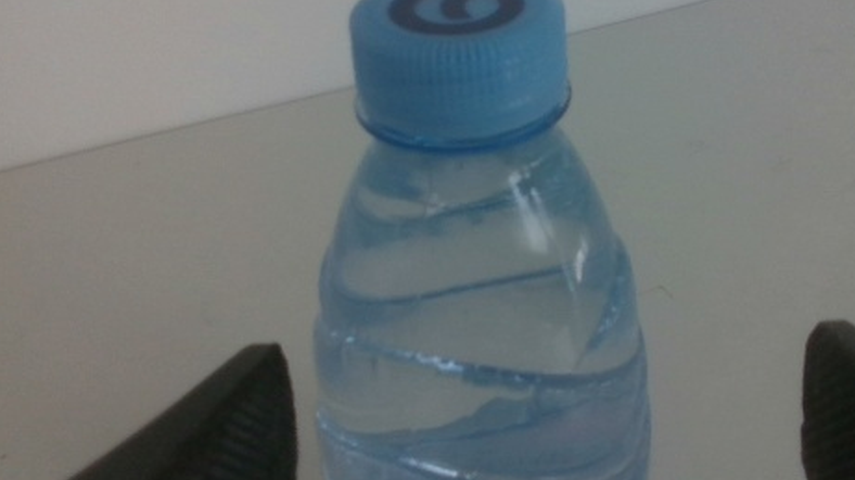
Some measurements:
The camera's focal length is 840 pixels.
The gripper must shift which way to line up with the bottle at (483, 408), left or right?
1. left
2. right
1
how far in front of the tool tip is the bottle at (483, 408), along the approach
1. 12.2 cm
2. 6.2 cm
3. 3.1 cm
1
